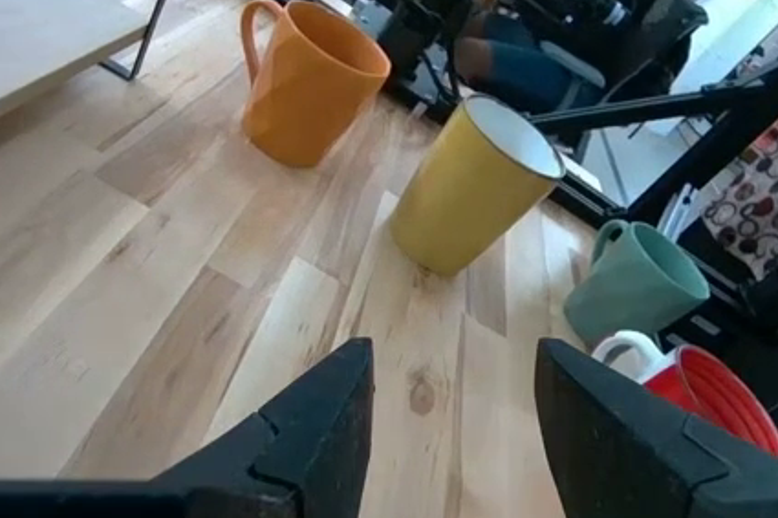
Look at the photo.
Question: If a divider is placed between the orange mug near column 321, row 72 and the green mug near column 647, row 286, on which side of it in the image does the orange mug near column 321, row 72 end up, left or right?
Answer: Left

Question: If the green mug near column 647, row 286 is struck on the side facing away from the orange mug near column 321, row 72, which way does it get knocked from the camera's view, left or right?
Answer: Left

